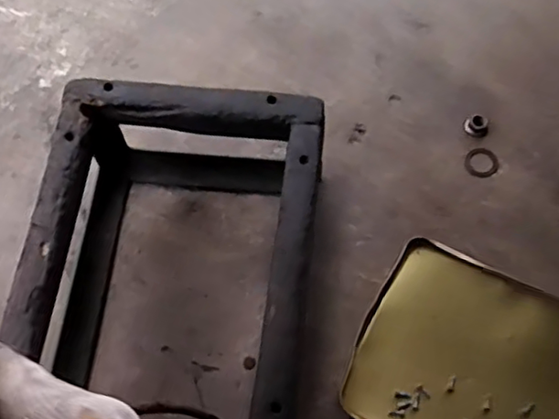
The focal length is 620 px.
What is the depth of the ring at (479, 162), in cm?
72.5
